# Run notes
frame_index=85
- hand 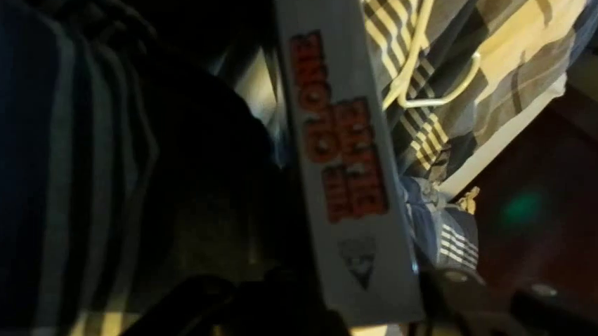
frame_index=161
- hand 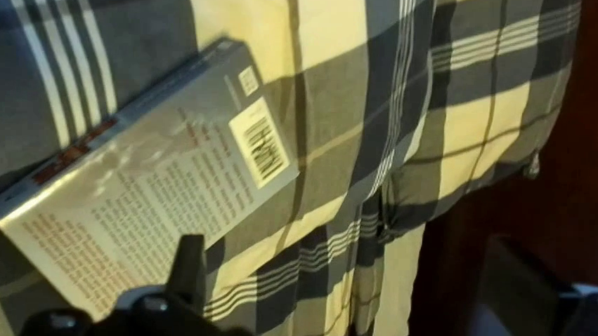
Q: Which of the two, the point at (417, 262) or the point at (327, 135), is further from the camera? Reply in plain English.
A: The point at (417, 262) is the more distant one.
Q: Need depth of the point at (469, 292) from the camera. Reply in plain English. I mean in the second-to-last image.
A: Somewhere near 124 millimeters.
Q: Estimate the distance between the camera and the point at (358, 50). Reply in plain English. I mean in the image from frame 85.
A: Roughly 149 millimeters.
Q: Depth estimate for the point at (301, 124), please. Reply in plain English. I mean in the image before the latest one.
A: Around 144 millimeters.
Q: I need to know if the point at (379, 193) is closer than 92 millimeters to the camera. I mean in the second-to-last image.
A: nope
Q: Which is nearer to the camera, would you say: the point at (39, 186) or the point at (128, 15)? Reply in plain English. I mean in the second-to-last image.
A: That's the point at (39, 186).
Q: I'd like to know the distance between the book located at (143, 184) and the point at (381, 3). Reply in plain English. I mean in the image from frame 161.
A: Straight line: 236 millimeters.
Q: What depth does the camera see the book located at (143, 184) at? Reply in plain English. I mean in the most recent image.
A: Around 311 millimeters.
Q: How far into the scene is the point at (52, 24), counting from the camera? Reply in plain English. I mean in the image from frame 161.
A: It's roughly 251 millimeters from the lens.
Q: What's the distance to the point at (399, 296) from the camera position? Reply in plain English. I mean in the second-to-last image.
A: Roughly 133 millimeters from the viewpoint.
